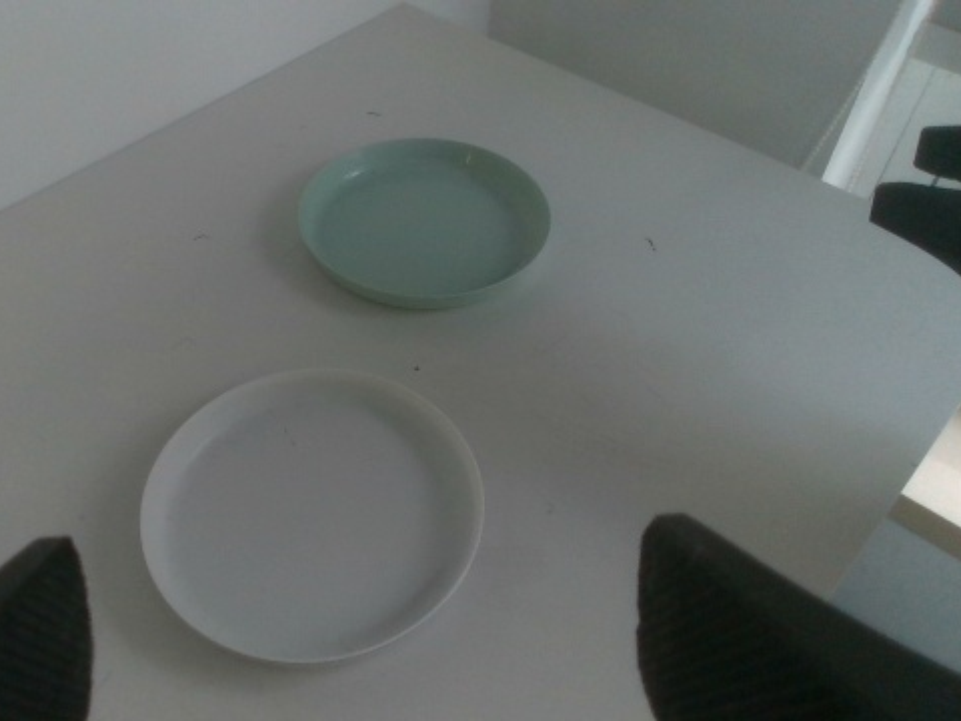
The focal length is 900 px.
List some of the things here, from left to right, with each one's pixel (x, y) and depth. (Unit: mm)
1. white plate: [301, 515], 516 mm
2. green plate: [425, 223], 711 mm

